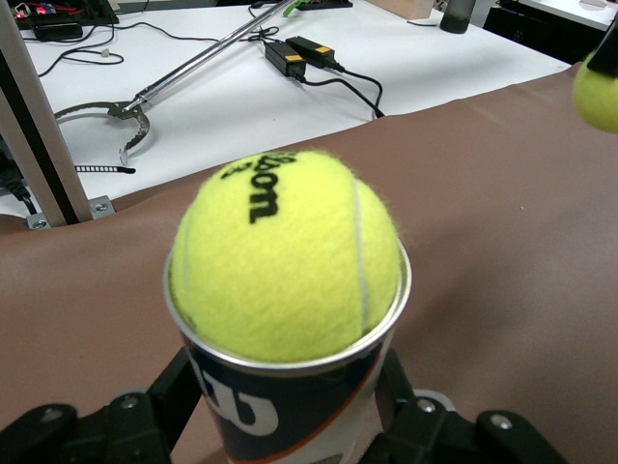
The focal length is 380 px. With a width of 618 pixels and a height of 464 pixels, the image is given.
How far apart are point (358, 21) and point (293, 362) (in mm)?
1130

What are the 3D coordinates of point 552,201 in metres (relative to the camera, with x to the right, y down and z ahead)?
(0.337, -0.048, 0.520)

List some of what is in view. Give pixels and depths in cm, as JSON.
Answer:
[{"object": "white bench", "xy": [221, 87], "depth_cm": 66.2}, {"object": "ball can", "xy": [290, 410], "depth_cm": 10.5}]

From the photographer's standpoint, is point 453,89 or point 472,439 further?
point 453,89

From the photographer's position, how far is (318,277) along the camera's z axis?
0.09 m

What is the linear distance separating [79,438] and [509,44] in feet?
4.13

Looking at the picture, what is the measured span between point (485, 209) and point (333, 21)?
2.506 feet

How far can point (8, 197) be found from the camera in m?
0.41

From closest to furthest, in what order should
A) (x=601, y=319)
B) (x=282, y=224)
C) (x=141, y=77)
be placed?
(x=282, y=224) < (x=601, y=319) < (x=141, y=77)

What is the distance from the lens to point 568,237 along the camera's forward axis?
18.43 inches

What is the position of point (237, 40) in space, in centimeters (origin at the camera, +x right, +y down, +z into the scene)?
(-15.1, -39.4, 74.8)

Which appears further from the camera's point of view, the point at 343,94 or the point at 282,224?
the point at 343,94

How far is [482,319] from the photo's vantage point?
14.39 inches

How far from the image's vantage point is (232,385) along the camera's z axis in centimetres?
10.0

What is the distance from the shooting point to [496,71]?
2.876ft

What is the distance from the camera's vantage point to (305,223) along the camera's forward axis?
90mm

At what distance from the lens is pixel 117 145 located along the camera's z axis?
1.664 feet

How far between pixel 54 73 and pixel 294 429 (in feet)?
2.45
